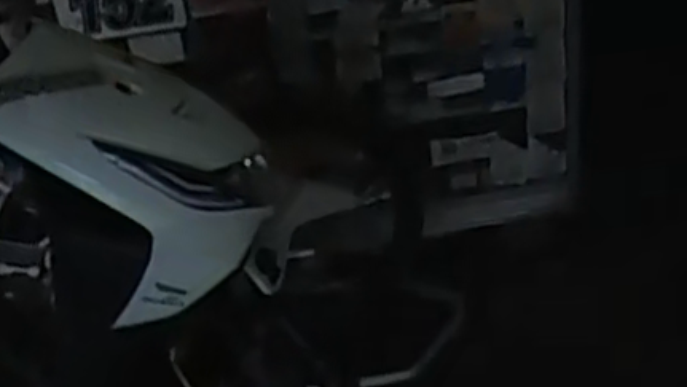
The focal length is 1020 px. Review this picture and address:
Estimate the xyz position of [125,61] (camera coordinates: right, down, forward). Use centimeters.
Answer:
(-27.0, -16.4, 125.6)

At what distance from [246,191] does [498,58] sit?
0.82 metres

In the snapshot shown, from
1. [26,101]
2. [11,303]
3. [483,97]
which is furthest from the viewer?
[483,97]

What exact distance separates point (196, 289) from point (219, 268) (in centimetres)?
3.7

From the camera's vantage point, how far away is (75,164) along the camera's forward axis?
1160mm

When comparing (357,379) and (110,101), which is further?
(357,379)

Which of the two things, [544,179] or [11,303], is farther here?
[544,179]

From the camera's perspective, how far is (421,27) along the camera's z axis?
6.183 ft

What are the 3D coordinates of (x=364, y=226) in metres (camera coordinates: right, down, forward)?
(0.040, 0.064, 1.953)

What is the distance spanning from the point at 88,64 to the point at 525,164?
1.05 metres

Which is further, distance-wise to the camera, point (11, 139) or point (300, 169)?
point (300, 169)

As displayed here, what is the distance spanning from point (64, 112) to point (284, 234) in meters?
0.36

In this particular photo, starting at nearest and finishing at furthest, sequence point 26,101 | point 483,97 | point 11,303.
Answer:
point 26,101
point 11,303
point 483,97

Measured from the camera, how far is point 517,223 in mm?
2092

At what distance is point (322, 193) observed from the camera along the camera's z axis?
1.52 metres

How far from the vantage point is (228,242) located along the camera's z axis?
123.8cm

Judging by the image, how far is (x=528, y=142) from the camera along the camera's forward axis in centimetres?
201.0

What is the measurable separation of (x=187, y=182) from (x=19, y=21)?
10.42 inches

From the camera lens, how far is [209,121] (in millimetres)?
1285

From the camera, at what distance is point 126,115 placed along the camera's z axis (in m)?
1.21

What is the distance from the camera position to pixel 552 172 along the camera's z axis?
80.56 inches

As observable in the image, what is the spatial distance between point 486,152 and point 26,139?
3.555ft

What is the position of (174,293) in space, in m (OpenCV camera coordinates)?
(-0.205, 0.122, 1.229)
